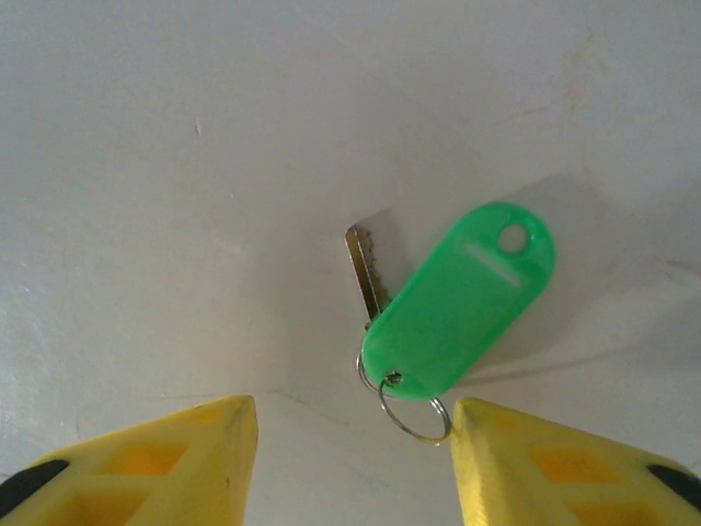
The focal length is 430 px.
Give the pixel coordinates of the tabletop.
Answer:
(165, 164)

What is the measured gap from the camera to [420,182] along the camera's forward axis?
0.281 feet

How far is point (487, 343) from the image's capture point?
0.289 ft

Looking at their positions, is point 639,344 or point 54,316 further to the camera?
point 54,316

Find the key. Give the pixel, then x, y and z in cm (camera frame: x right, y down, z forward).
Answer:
(364,269), at (0.3, 0.1, 9.3)

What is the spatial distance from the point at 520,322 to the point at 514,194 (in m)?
0.028

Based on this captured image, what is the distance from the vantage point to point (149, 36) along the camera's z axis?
0.279 feet

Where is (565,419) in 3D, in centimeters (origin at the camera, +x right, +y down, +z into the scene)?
(4.9, 3.5, 9.7)

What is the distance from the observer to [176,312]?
10.4cm

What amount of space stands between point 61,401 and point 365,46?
121 millimetres

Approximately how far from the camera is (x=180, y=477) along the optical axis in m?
0.061

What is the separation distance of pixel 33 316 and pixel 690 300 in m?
0.152

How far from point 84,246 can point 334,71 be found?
0.071 meters

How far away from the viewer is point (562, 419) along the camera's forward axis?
9.7 cm

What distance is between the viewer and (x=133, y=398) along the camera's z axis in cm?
11.4

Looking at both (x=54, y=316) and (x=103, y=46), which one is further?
(x=54, y=316)

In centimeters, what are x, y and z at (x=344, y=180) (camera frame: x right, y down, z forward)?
(-0.1, -1.7, 8.8)

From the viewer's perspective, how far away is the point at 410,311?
89 mm
